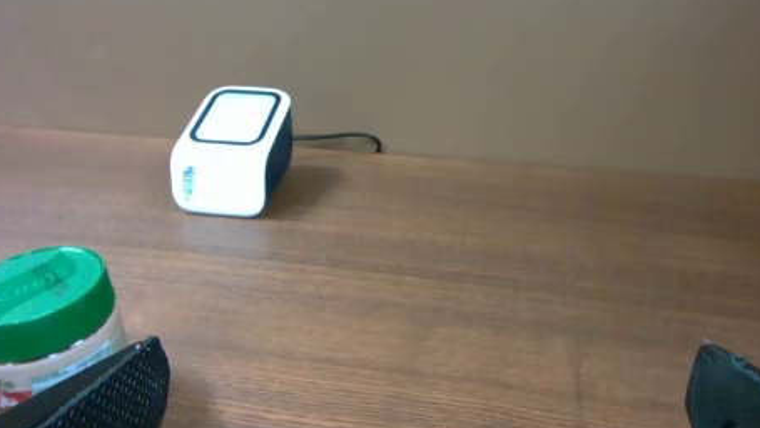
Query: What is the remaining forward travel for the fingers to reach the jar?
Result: 12.8 cm
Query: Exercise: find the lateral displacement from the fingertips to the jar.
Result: Left by 18.4 cm
